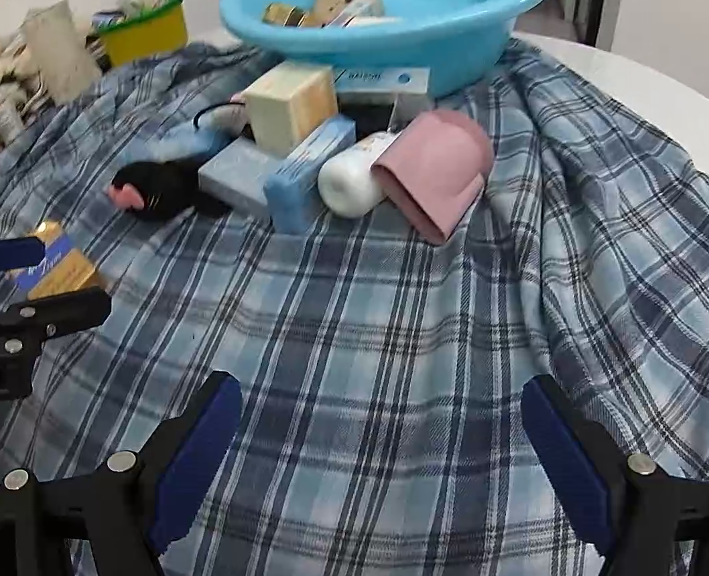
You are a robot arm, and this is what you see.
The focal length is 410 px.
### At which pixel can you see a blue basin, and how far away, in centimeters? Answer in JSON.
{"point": [433, 53], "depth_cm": 26}

